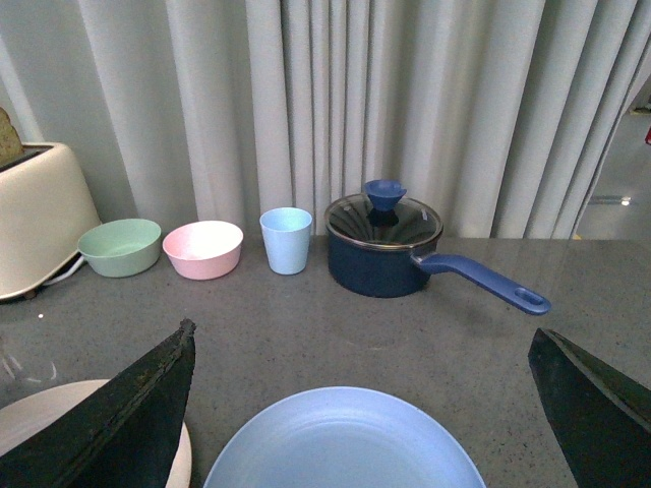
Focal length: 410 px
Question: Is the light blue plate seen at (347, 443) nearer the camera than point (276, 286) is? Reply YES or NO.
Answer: YES.

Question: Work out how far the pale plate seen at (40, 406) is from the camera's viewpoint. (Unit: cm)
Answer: 37.9 centimeters.

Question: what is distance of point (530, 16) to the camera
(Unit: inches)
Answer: 20.6 inches.

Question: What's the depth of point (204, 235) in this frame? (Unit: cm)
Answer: 66.9 centimeters.

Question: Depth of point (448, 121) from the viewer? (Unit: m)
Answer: 0.628 meters.

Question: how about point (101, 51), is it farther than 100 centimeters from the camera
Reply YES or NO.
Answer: NO.

